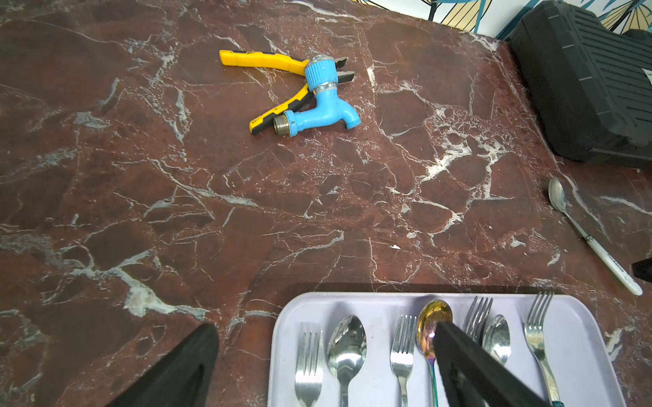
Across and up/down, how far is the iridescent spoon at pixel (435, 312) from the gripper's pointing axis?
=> 10.8 cm right and 10.4 cm down
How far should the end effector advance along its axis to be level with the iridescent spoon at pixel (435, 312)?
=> Approximately 9.2 cm
